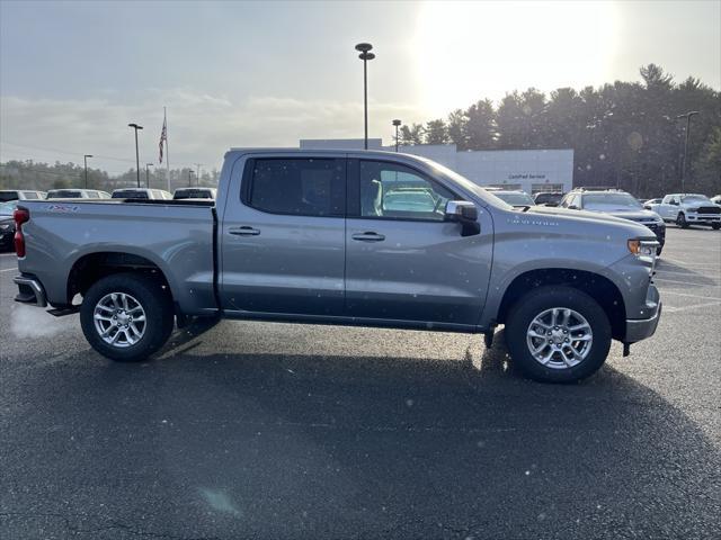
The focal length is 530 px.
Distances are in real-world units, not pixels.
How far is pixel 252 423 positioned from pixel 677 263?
40.0ft

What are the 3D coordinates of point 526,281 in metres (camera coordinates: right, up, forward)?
(1.52, -0.11, 4.88)

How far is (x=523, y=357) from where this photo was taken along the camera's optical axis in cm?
475

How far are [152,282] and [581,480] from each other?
4178 millimetres

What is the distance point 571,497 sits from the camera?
2979 mm

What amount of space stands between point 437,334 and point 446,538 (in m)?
3.95

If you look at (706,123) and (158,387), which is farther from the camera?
(706,123)

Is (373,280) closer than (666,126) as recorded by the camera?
Yes

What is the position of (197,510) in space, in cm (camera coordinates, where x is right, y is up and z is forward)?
(-87, -128, 285)

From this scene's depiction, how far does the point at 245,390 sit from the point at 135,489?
62.2 inches

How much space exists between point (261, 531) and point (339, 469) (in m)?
0.70

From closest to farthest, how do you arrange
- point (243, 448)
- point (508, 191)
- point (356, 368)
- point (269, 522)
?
point (269, 522) < point (243, 448) < point (356, 368) < point (508, 191)

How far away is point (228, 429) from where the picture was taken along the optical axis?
3822 mm

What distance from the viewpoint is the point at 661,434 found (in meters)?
3.74

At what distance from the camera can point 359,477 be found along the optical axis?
3.18 meters

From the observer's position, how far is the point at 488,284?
15.4 feet

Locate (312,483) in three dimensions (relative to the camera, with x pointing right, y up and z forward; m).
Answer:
(-0.28, -1.24, 3.11)

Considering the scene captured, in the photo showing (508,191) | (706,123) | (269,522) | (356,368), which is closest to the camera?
(269,522)

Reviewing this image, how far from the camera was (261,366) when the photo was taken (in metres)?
5.25

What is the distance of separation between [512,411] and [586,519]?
140 cm

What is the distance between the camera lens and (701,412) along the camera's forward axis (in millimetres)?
4094

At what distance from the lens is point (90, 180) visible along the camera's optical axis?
246 ft

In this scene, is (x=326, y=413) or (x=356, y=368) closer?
(x=326, y=413)
